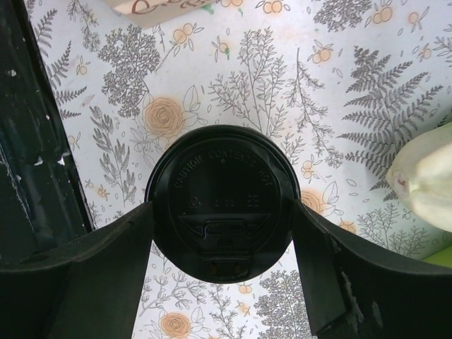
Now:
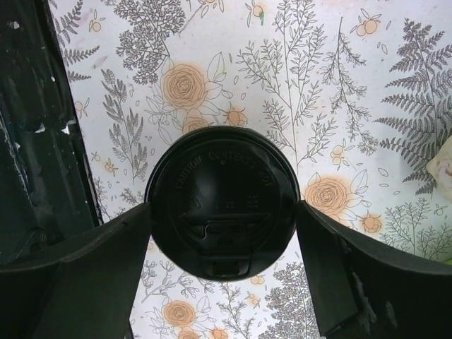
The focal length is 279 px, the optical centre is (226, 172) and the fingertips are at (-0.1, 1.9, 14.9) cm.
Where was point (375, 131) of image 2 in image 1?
[339, 146]
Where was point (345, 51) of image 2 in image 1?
[304, 77]
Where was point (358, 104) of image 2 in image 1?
[321, 123]
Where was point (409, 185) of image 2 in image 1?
[377, 193]
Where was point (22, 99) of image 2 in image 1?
[21, 136]
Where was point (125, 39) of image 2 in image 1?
[108, 79]
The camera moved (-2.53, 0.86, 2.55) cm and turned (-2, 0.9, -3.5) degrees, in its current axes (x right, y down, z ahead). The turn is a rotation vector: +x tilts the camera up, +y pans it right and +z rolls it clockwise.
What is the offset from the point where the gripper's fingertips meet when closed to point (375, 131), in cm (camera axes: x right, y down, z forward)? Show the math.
In image 1: (339, 146)
Lens distortion: small
Corrected for the turn = (339, 146) rotated by (2, -0.9, 3.5) degrees = (336, 143)
Disparity in x = 336 - 375 = -39 px
Pixels from centre = 336 - 226 = 110 px
Depth = (focal length · move right - pixels from centre · move ahead) / disparity = (279 · (-2.53) - 110 · 2.55) / (-39) = (-705.87 - 280.5) / (-39) = -986.37 / (-39) = 25.3 cm
Right of the camera ≈ 13.7 cm
Down from the camera ≈ -3.8 cm
From the fingertips = (right, down, depth) - fingertips = (13.7, -3.8, 25.3) - (-0.1, 1.9, 14.9) = (13.8, -5.7, 10.4) cm
Between the fingers? no
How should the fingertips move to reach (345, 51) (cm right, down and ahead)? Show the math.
In image 1: (304, 77)
Lens distortion: small
Corrected for the turn = (304, 77) rotated by (2, -0.9, 3.5) degrees = (306, 71)
Disparity in x = 306 - 345 = -39 px
Pixels from centre = 306 - 226 = 80 px
Depth = (focal length · move right - pixels from centre · move ahead) / disparity = (279 · (-2.53) - 80 · 2.55) / (-39) = (-705.87 - 204) / (-39) = -909.87 / (-39) = 23.3 cm
Right of the camera ≈ 10.1 cm
Down from the camera ≈ -10.2 cm
From the fingertips = (right, down, depth) - fingertips = (10.1, -10.2, 23.3) - (-0.1, 1.9, 14.9) = (10.2, -12.1, 8.4) cm
Between the fingers? no
